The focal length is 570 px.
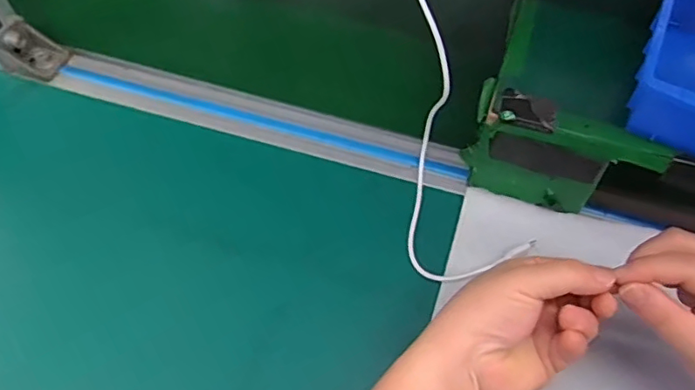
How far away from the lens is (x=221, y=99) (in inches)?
20.77

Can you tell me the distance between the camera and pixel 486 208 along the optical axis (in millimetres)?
453

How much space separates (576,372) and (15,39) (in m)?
0.53

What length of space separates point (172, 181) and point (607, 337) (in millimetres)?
363

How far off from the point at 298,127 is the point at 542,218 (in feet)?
0.73

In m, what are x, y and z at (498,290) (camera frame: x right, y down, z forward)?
(0.084, 0.052, 0.311)

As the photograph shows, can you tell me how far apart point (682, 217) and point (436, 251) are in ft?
0.72

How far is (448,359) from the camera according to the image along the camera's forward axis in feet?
1.03

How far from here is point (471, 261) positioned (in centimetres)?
43.1

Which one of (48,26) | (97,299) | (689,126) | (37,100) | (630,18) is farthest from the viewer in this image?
(48,26)

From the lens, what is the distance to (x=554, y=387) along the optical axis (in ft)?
1.25

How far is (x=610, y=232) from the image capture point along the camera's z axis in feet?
1.43

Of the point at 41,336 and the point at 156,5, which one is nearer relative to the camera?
the point at 41,336

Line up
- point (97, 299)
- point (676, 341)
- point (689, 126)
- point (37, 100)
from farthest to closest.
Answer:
point (37, 100)
point (97, 299)
point (689, 126)
point (676, 341)

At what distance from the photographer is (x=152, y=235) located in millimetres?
487

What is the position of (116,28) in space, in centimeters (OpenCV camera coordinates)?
(-24.3, -18.1, 64.4)

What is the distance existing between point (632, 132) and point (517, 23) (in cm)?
12.0

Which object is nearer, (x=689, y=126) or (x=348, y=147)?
(x=689, y=126)

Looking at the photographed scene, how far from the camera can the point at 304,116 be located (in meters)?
0.52

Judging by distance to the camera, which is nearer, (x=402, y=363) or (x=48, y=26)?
(x=402, y=363)

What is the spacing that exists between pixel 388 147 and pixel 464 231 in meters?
0.10

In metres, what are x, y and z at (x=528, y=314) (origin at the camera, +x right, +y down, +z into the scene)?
(0.100, 0.065, 0.309)

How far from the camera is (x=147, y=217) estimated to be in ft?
1.61
